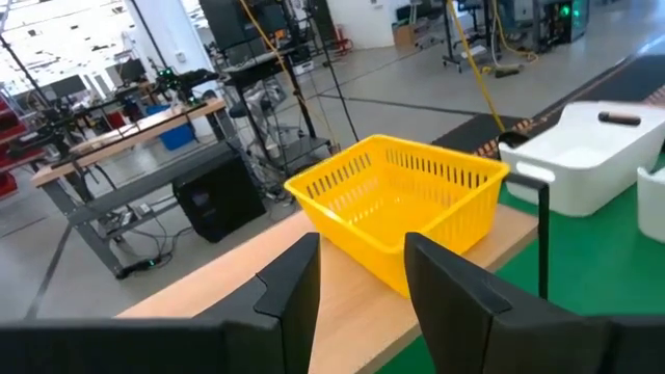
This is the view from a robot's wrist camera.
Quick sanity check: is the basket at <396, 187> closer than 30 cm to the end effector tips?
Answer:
Yes.
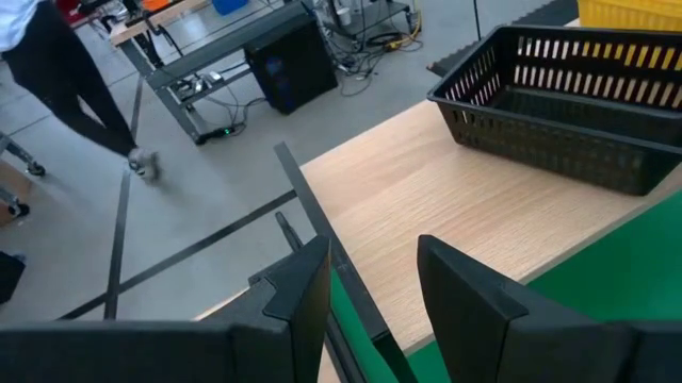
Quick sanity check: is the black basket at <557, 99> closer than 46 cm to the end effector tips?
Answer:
Yes.
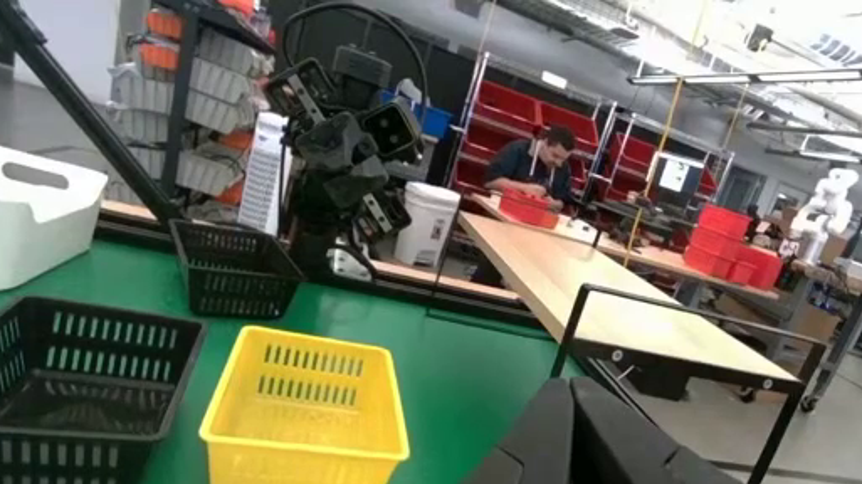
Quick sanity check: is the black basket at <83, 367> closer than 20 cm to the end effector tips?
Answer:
No.
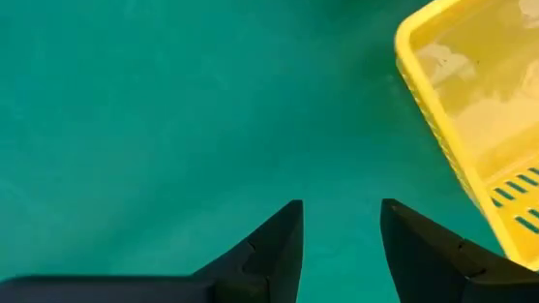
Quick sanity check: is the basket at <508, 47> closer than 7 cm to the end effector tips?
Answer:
No.
